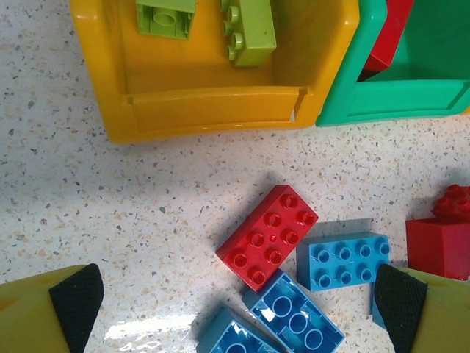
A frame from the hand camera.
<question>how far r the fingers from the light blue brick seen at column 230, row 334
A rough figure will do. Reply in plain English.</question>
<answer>10 centimeters from the fingertips.</answer>
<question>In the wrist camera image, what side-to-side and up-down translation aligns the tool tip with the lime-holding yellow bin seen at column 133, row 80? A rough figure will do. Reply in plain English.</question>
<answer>Shift 7 centimeters to the left and 5 centimeters up.</answer>
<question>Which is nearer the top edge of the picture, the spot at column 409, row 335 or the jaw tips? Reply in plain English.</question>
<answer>The jaw tips are nearer the top of the picture than the spot at column 409, row 335.</answer>
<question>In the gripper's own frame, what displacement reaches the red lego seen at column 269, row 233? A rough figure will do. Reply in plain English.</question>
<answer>The hand-frame displacement from the fingertips to the red lego seen at column 269, row 233 is 2 centimeters to the right, 4 centimeters down and 8 centimeters forward.</answer>
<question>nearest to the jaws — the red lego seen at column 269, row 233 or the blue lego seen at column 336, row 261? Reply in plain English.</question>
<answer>It would be the red lego.</answer>
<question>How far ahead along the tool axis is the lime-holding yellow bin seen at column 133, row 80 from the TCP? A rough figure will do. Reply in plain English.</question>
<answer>12 centimeters more.</answer>
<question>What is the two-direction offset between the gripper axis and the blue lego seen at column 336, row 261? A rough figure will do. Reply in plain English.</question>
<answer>The alignment correction needed for the blue lego seen at column 336, row 261 in the gripper's own frame is 7 centimeters to the right and 6 centimeters down.</answer>
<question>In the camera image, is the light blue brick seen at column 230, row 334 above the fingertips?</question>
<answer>No.</answer>
